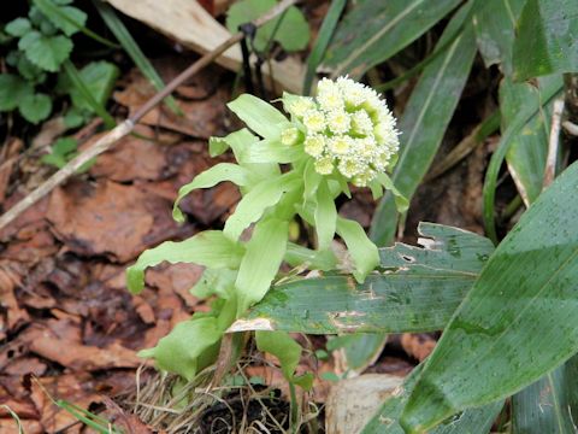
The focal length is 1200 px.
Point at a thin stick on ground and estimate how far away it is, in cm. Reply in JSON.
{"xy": [553, 144], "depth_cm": 84.3}
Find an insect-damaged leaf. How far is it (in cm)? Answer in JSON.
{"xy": [381, 293], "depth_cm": 71.2}
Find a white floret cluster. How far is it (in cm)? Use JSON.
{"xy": [347, 129], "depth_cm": 66.0}
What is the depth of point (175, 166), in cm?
109.4
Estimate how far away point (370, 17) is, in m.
1.02
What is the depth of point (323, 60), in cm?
100.6
